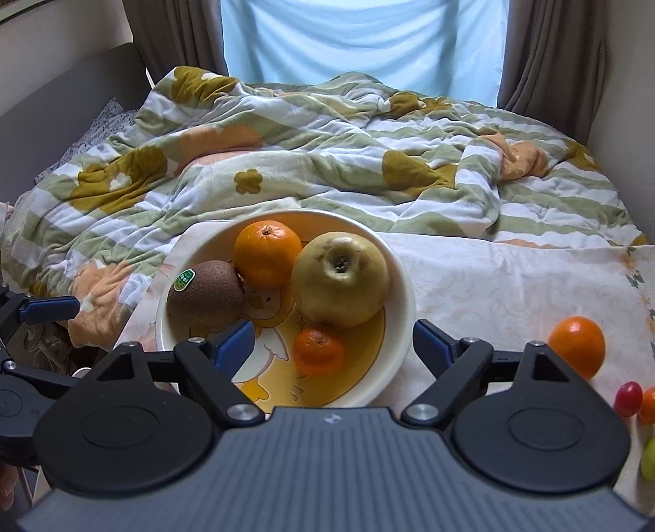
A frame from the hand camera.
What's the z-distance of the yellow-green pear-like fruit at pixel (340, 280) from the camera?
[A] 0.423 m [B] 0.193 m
B

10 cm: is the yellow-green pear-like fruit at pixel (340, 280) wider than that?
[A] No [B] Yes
A

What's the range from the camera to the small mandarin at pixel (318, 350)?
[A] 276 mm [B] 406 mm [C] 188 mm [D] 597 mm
C

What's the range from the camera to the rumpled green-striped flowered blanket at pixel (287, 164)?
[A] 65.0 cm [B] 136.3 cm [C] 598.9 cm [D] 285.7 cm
A

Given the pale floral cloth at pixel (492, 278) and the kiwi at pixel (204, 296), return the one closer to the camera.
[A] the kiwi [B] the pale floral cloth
A

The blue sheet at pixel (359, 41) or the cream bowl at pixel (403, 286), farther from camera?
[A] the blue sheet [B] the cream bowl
A

